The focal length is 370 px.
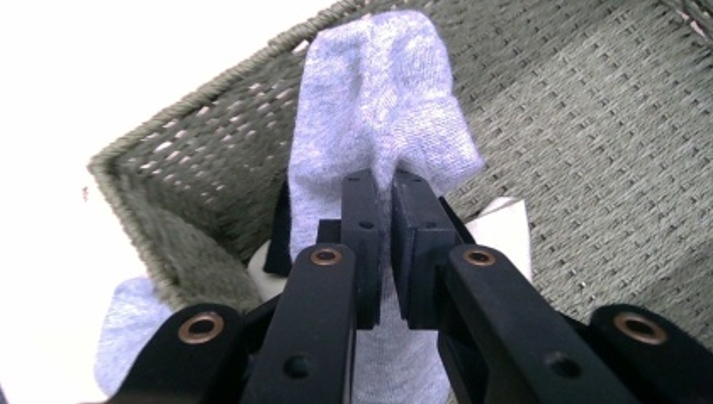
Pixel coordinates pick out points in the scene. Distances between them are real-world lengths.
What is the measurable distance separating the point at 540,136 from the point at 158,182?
0.825ft

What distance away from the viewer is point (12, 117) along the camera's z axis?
29.7 cm

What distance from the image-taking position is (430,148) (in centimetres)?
12.6

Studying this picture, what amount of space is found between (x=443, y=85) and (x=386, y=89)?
2.3 centimetres

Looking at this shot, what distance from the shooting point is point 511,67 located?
0.915ft

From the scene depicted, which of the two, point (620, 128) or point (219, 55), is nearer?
point (620, 128)

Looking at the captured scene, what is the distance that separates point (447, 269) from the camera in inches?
3.05

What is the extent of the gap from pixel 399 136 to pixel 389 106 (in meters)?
0.011

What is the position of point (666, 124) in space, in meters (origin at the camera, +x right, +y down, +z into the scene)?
(0.223, -0.056, 0.263)

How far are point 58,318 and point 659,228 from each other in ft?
1.396

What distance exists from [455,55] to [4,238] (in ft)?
1.212

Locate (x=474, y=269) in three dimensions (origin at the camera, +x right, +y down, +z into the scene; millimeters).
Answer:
(23, 13, 73)

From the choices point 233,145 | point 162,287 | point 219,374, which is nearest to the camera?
point 219,374

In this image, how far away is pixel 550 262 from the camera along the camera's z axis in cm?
24.8

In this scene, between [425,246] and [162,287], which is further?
[162,287]

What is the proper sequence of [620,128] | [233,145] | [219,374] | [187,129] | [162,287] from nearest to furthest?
[219,374], [162,287], [187,129], [233,145], [620,128]

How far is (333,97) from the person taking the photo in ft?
0.435

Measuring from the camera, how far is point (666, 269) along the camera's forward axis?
242 mm

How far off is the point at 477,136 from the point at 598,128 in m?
0.088

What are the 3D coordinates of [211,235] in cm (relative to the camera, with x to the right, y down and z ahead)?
(-8.9, 2.0, 22.5)

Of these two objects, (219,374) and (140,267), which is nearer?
(219,374)

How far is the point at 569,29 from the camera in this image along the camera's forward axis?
28.4cm

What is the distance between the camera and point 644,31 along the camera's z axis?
0.920 feet
